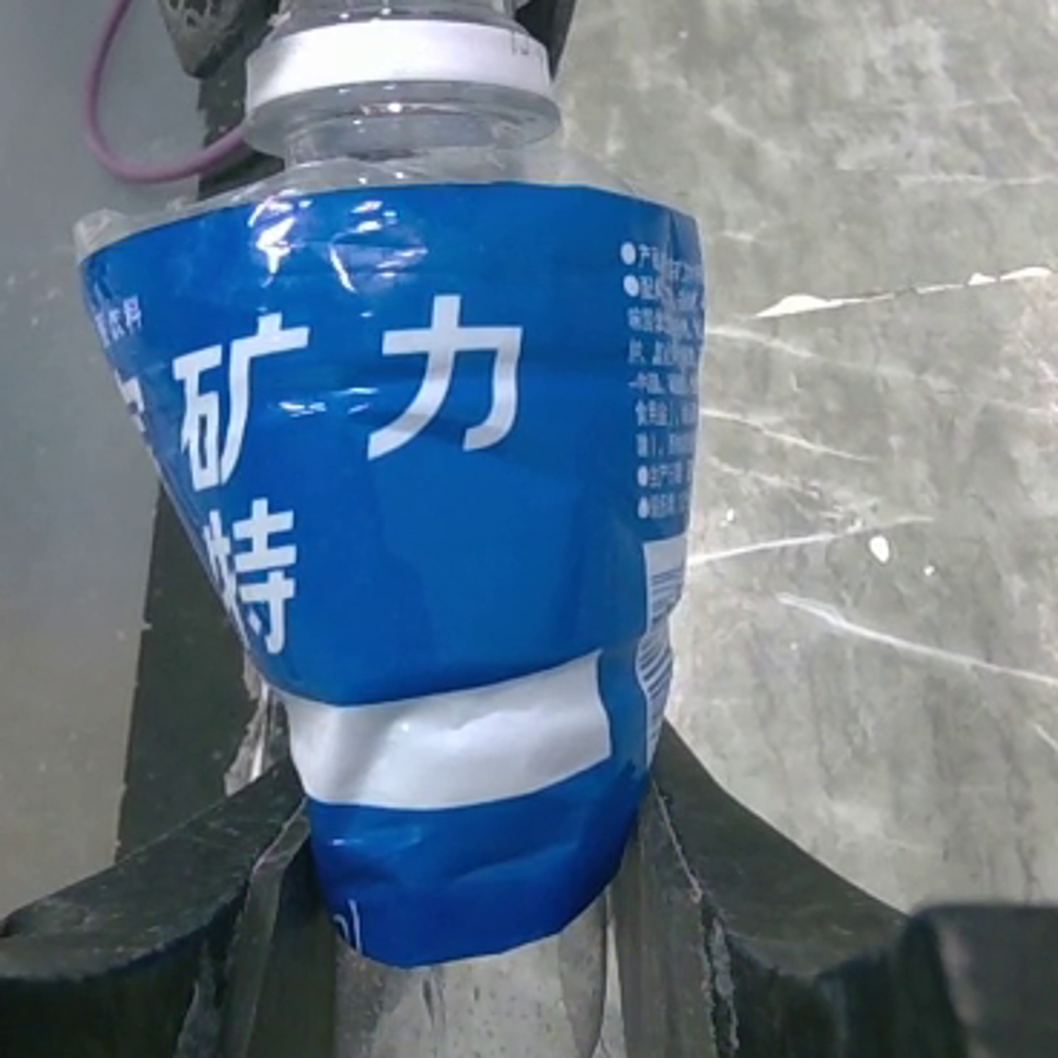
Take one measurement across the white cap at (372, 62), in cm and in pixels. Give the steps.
True size ≈ 2.8 cm
Edge pixels: (249, 70), (544, 53)
Size in pixels = sqrt((544 - 249)^2 + (70 - 53)^2) = 295 px
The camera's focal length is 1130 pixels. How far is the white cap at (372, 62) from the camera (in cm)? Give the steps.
Depth = focal length * true size / size in pixels = 1130 * 2.8 / 295 = 10.7 cm
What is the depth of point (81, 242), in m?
0.473
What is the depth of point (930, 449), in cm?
33.5
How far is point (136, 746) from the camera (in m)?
0.386
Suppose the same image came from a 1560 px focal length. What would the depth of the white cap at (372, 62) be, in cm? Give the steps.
Depth = focal length * true size / size in pixels = 1560 * 2.8 / 295 = 14.8 cm
